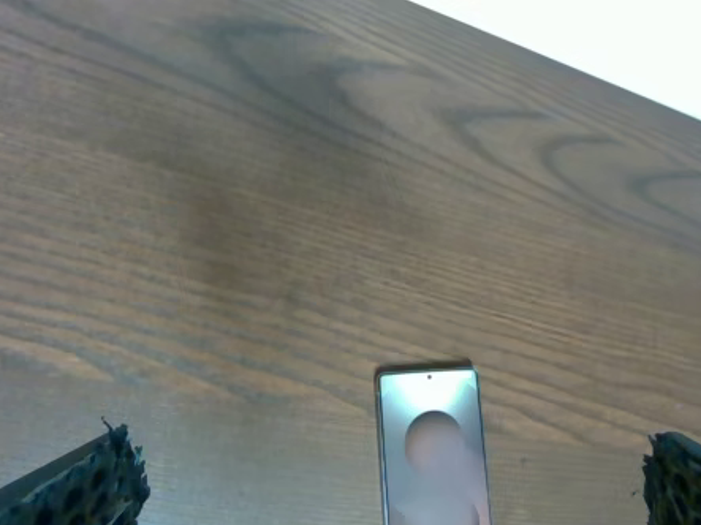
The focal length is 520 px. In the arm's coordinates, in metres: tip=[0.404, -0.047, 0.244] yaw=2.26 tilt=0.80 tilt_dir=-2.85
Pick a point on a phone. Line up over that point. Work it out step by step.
Phone: at (437, 513)
Spot straight below the gripper: (234, 434)
Error right in the picture ≈ 0.137 m
Error up in the picture ≈ -0.051 m
Picture right, in the arm's axes = (cos(yaw), sin(yaw)) = (cos(2.26), sin(2.26)) = (-0.636, 0.772)
Picture up, in the arm's axes = (-sin(yaw), cos(yaw)) = (-0.772, -0.636)
Move = error right × picture right + error up × picture up = 0.137 × (-0.636, 0.772) + (-0.051) × (-0.772, -0.636) = (-0.048, 0.138) m
New position = tip + move = (0.404, -0.047) + (-0.048, 0.138) = (0.356, 0.091) m
Distance to move = √((-0.048)² + 0.138²) = 0.146 m
Lined up before moving (within 0.02 m)? 0.146 ≥ 0.02, so no
